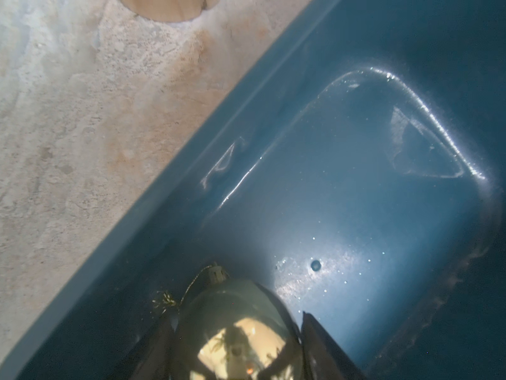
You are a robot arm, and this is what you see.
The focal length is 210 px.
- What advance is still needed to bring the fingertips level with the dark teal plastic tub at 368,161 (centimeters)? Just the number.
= 5.6
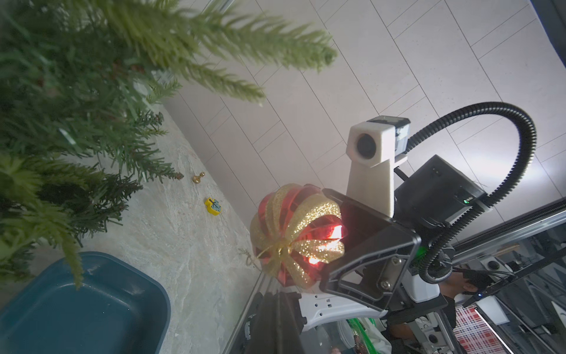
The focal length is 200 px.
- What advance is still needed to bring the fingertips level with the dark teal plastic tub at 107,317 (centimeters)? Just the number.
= 11.4
